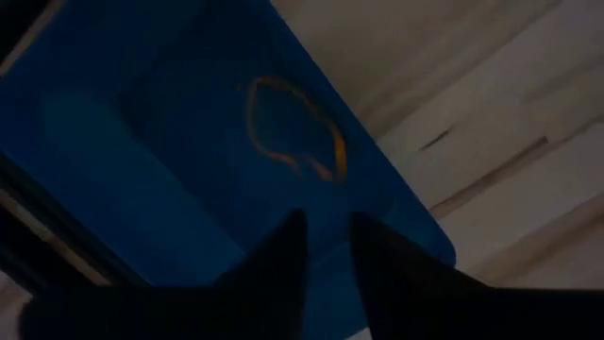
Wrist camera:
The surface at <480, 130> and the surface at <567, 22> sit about 67 millimetres from each other.
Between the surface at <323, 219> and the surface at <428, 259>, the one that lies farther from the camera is the surface at <323, 219>.
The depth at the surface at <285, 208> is 202 millimetres.
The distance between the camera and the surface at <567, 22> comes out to 158 millimetres.
